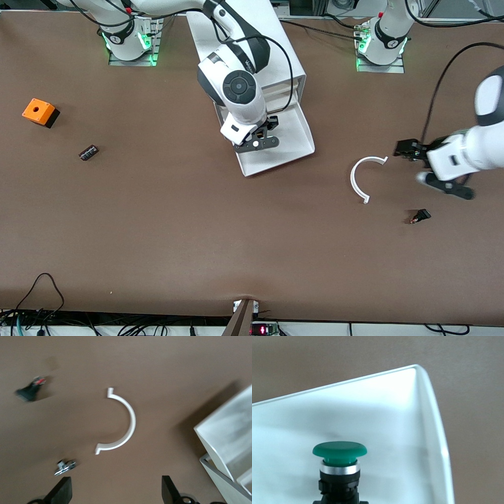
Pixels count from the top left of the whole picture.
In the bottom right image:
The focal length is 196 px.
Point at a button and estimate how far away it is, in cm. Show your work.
Location: (339, 450)
Edge pixels: (313, 453), (366, 453)
Apparent span = 366 - 313 = 53 px
Physical span ≈ 3.8 cm
Depth = focal length × physical span / apparent span = 196 × 3.8 / 53 = 14.1 cm
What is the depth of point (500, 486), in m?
0.29
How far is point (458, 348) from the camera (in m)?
0.25
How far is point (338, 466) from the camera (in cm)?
13.2
